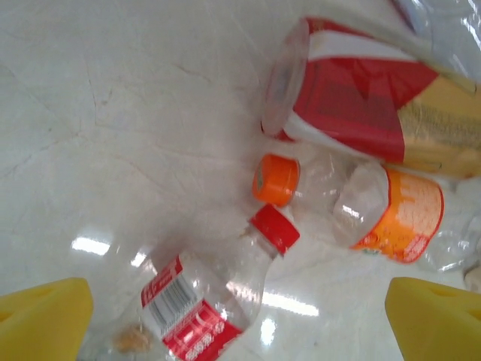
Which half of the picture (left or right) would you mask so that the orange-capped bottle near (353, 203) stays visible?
left

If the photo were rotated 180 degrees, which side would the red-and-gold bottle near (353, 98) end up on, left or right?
left

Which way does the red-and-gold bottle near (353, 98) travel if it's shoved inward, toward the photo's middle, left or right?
left

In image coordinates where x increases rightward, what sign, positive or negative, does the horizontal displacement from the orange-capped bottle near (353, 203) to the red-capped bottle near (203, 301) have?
negative

